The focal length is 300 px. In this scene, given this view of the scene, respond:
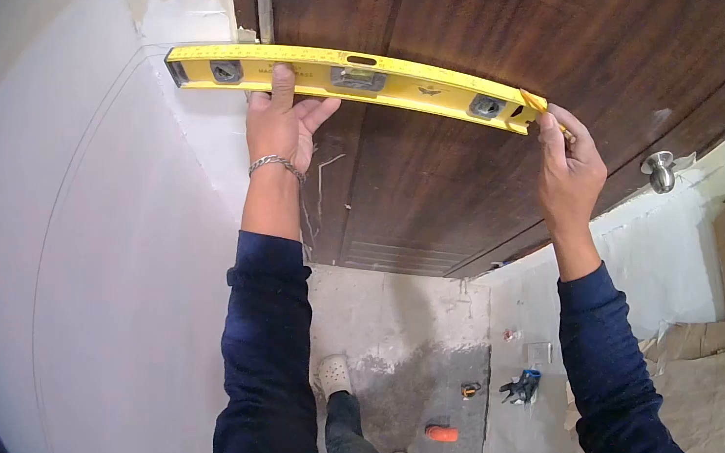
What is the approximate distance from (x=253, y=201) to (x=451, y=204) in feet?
1.421

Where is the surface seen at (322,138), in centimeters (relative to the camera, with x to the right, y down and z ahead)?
(-6.1, -12.8, 43.0)

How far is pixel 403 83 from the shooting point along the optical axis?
294 mm

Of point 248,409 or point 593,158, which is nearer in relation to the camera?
point 593,158

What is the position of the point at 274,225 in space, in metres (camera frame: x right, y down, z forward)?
(-0.084, -0.001, 0.282)

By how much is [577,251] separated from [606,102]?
0.689 feet

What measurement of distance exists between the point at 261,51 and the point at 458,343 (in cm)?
130.4

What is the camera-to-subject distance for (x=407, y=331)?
122.5cm

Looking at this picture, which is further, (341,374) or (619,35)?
(341,374)

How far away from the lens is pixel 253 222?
0.278m

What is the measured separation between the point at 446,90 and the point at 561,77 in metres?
0.141

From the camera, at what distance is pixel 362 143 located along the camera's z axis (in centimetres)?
43.7

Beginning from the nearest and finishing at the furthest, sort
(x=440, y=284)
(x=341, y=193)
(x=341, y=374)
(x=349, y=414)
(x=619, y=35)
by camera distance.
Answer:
(x=619, y=35) → (x=341, y=193) → (x=349, y=414) → (x=341, y=374) → (x=440, y=284)

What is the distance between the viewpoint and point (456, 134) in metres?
0.388

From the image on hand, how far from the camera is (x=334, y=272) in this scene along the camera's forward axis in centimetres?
124.1

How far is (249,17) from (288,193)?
0.187 metres

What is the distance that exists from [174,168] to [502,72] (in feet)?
1.672

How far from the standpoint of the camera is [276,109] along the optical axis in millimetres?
280

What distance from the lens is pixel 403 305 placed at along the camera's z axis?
4.177 ft

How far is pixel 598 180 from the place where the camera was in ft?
0.722

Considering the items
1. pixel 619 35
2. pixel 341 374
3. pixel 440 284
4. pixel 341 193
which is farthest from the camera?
pixel 440 284

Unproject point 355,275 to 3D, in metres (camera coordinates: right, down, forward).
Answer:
(-0.031, 0.210, 1.276)

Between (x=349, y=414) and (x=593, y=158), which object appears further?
(x=349, y=414)
